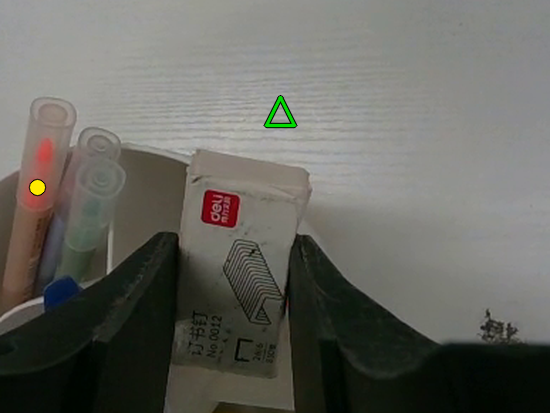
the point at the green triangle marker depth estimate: 25.1 cm.
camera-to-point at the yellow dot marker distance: 17.5 cm.
